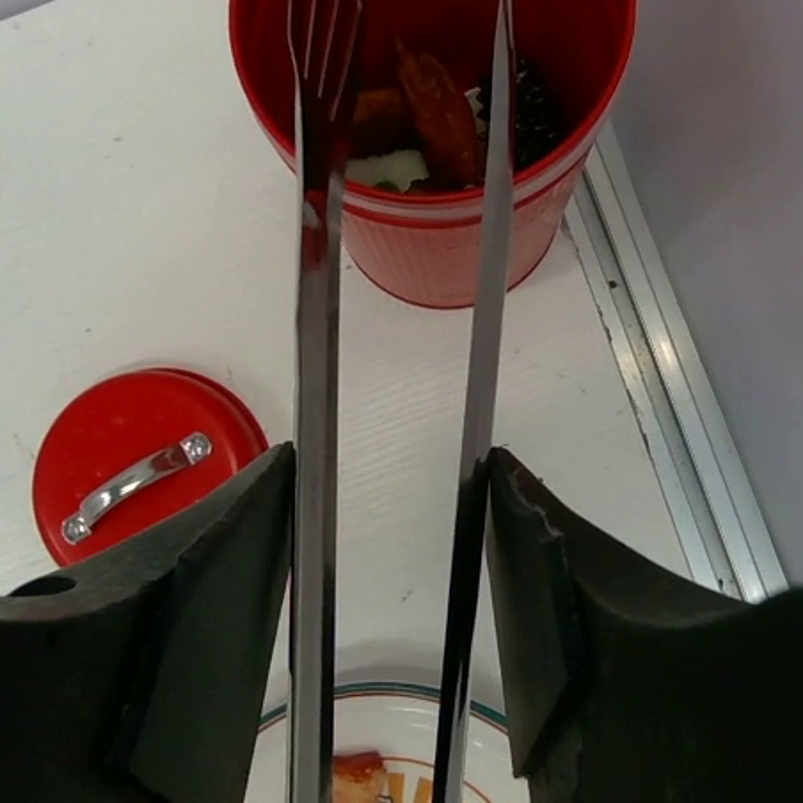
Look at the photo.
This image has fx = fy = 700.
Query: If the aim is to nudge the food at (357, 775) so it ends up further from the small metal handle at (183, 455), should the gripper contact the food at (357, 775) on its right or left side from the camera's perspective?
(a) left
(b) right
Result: a
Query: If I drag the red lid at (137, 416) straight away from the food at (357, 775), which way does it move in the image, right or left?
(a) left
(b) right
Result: a
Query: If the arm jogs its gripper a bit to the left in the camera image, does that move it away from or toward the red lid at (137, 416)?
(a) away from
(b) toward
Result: b
